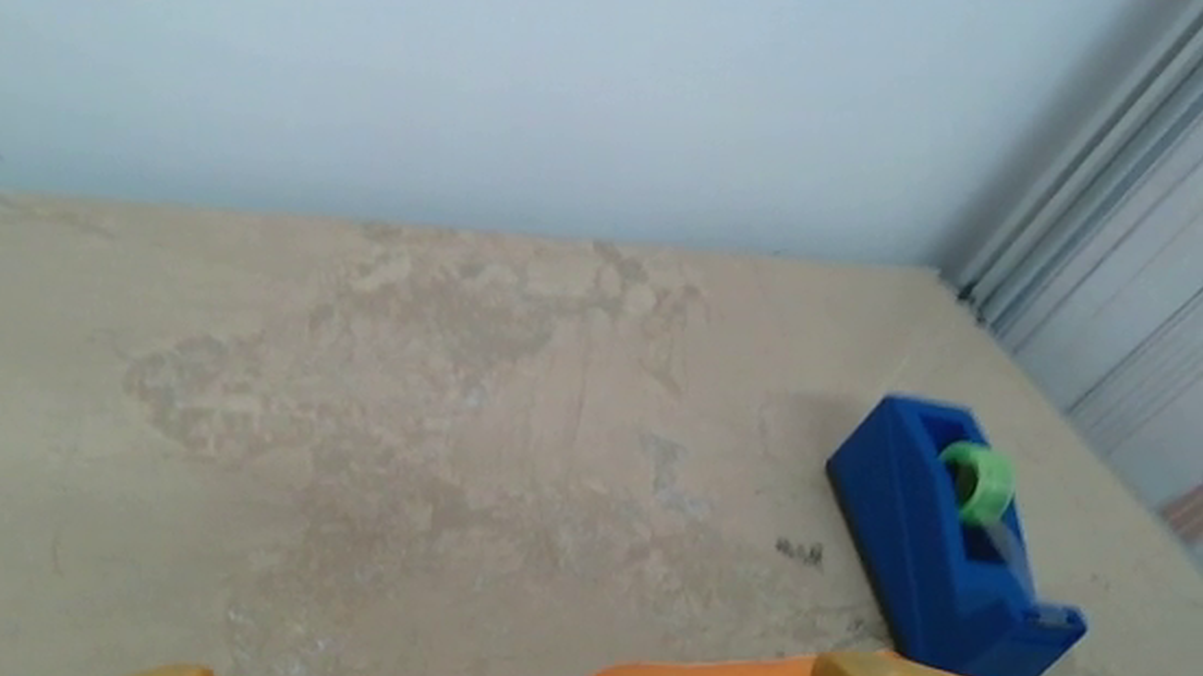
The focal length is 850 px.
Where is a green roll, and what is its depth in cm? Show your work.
Pixel: (981, 472)
Edges: (970, 444), (995, 523)
Span in pixels = √((995 − 970)² + (523 − 444)²) = 83 px
True span ≈ 4.2 cm
Depth = focal length × true span / span in pixels = 850 × 4.2 / 83 = 43.0 cm
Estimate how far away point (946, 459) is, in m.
0.45
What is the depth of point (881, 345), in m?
0.64
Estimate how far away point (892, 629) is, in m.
0.44
